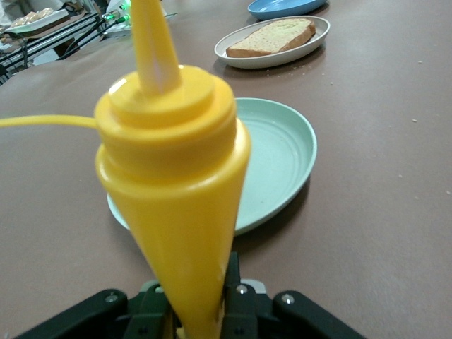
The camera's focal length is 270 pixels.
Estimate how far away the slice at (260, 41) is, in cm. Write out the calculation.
Physical size ≈ 15.8 cm
Endpoints: (226, 51), (314, 26)
Size in pixels = sqrt((314 - 226)^2 + (51 - 26)^2) = 91 px
Distance = focal length * physical size / size in pixels = 270 * 15.8 / 91 = 46.9 cm
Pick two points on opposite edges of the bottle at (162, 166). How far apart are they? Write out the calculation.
Physical size ≈ 3.7 cm
Endpoints: (96, 156), (243, 180)
Size in pixels = sqrt((243 - 96)^2 + (180 - 156)^2) = 149 px
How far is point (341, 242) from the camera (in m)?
0.19
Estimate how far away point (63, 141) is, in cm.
41.0
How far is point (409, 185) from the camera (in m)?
0.21
